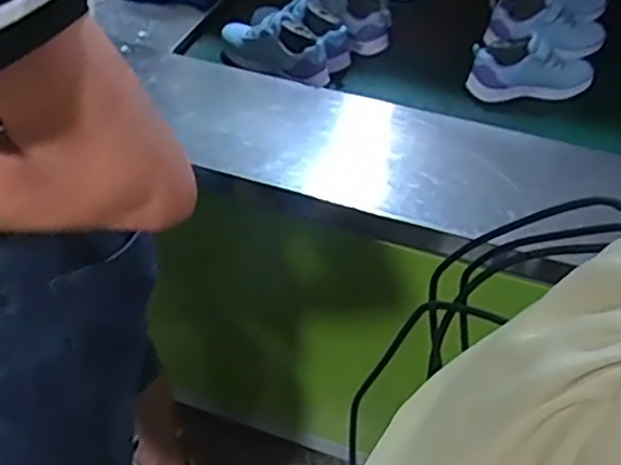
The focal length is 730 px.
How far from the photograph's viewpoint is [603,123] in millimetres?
1120

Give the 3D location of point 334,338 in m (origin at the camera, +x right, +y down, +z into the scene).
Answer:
(0.038, 0.167, 1.151)

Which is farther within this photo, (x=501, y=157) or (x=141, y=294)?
(x=501, y=157)

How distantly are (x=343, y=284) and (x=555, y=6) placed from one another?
0.616 meters

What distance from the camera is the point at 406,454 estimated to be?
322 millimetres

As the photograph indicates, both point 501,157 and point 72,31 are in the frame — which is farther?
point 501,157

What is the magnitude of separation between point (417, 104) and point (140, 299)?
57.1cm

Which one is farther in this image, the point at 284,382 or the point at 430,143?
the point at 284,382

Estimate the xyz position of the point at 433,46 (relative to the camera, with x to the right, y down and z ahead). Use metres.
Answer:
(0.212, -0.320, 1.251)

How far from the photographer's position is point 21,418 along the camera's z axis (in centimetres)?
65.7

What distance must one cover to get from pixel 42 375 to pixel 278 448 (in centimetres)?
89.4

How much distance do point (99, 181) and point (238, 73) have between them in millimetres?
748

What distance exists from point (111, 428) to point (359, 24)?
0.776 metres

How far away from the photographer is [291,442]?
1.448 meters

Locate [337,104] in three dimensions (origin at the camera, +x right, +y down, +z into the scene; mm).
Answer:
(41, -191, 1093)

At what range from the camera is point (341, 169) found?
94.4cm

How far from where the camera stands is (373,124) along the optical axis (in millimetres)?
1050

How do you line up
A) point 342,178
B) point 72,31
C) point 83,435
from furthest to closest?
point 342,178 > point 83,435 > point 72,31

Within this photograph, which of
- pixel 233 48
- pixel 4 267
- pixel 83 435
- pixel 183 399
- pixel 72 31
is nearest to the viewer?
pixel 72 31

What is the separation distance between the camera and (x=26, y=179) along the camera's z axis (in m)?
0.429

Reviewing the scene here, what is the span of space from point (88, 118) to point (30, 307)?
0.248 meters

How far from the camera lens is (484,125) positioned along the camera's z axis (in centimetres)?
105.2

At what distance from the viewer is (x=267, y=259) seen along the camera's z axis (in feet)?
3.485
